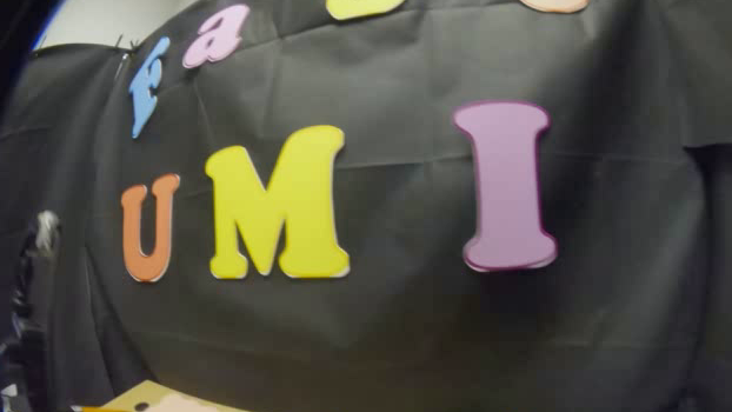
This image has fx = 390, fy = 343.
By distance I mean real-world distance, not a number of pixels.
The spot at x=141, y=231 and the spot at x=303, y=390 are 629 millimeters apart.
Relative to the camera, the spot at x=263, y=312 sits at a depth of 738 millimeters.
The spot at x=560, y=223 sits 617 millimeters from the camera.
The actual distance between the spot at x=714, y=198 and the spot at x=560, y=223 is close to 410 millimeters.
